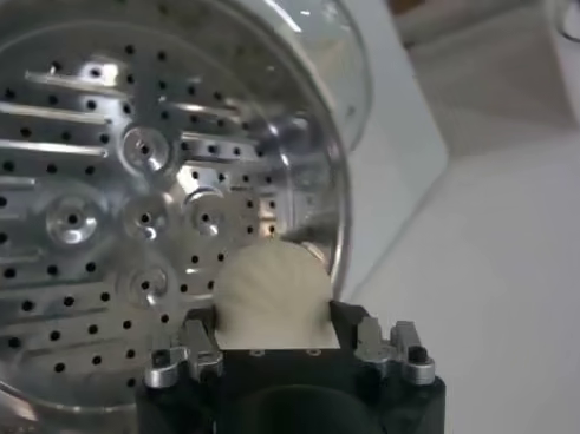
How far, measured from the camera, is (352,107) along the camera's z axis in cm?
63.2

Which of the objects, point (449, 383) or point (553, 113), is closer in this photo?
point (449, 383)

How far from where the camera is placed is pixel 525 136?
2.528ft

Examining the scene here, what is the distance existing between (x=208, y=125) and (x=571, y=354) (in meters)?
0.433

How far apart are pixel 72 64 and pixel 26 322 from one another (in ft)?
0.584

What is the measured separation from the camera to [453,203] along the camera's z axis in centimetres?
71.9

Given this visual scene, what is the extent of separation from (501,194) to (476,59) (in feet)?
2.275

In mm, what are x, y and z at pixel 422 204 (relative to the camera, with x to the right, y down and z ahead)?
(245, -23, 750)

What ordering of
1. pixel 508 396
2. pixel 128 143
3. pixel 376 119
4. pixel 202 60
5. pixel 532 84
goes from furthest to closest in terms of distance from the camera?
pixel 532 84
pixel 376 119
pixel 508 396
pixel 202 60
pixel 128 143

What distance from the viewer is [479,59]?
3.868 ft

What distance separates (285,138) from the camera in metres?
0.350

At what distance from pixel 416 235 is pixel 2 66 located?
0.625 metres

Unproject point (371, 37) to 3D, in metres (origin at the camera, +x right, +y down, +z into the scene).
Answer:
(0.133, -0.297, 0.657)

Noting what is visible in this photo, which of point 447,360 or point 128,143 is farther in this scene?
point 447,360

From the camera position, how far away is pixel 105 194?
271 mm

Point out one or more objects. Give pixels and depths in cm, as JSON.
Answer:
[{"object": "perforated tray", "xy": [77, 223], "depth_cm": 26.0}]

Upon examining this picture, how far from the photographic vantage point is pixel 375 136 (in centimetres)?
66.7

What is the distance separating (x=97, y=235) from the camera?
0.268 m
